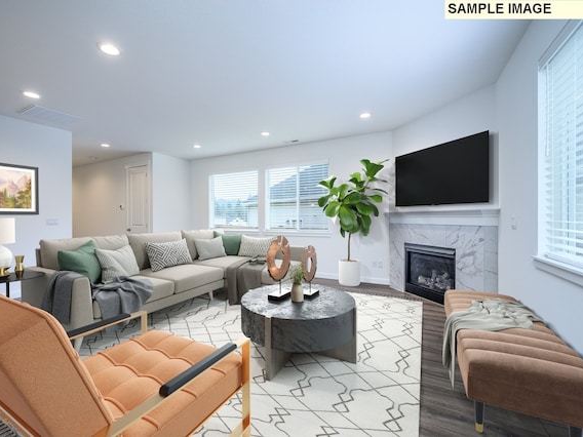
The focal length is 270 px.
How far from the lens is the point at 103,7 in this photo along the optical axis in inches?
67.8

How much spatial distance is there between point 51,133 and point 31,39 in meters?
2.77

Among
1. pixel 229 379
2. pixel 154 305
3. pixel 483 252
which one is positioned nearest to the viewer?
pixel 229 379

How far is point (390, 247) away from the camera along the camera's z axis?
180 inches

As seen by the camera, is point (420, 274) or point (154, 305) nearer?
point (154, 305)

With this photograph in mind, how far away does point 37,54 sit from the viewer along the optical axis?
7.20 feet

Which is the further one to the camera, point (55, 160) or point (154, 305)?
point (55, 160)

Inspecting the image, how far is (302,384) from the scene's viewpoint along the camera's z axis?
6.11ft

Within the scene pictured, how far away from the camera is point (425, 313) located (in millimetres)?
3307

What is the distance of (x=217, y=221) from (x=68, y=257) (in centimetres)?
408

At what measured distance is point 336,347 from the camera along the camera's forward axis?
202 centimetres

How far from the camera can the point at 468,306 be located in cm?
216

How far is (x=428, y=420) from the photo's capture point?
1.57 m

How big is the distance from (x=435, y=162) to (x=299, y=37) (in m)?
2.48

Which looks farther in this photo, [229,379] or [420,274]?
[420,274]

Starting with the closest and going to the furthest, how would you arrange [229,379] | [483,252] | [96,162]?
1. [229,379]
2. [483,252]
3. [96,162]

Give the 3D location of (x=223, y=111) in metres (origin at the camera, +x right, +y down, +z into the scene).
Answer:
(-0.92, -1.43, 3.57)

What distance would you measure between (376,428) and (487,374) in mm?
634

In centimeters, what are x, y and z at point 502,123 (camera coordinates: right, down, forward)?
(207, -94, 278)

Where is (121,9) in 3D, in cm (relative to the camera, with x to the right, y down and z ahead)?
(-114, -140, 175)

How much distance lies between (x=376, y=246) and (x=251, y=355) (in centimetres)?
314

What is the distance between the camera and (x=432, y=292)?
377 centimetres

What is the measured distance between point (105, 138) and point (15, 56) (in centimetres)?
267
